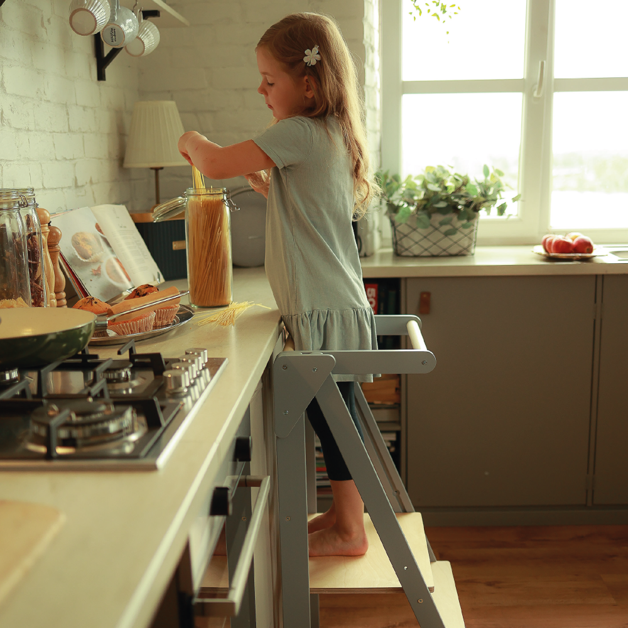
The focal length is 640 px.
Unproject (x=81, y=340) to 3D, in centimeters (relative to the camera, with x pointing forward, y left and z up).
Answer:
(87, 32, -4)

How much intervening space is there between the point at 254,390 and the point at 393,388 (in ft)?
4.64

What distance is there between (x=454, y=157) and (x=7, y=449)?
7.74ft

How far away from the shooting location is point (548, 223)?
271 centimetres

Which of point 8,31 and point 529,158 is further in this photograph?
point 529,158

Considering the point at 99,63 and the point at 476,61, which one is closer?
the point at 99,63

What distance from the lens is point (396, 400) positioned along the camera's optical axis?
2.30 m

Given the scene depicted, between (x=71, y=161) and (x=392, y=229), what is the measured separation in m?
1.17

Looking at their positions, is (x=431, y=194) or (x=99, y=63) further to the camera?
(x=431, y=194)

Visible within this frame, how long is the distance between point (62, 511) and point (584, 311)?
2.01 m

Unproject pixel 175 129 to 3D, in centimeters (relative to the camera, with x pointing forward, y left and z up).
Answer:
(212, 46, 61)

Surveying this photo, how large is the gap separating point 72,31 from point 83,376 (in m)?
1.29

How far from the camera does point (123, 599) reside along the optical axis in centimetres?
41

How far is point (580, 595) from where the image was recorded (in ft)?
6.39

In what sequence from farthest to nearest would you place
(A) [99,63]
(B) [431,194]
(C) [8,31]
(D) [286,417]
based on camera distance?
1. (B) [431,194]
2. (A) [99,63]
3. (C) [8,31]
4. (D) [286,417]

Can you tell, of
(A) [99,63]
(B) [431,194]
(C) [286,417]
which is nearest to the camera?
(C) [286,417]

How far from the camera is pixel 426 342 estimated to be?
2.21 metres

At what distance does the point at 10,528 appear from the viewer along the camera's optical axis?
0.50 meters

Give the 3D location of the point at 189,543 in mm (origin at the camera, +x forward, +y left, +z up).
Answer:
(643, 125, -231)

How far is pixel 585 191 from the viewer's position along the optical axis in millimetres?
2689

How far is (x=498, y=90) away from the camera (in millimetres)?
2611

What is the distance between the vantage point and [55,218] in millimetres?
1484

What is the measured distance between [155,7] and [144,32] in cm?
10
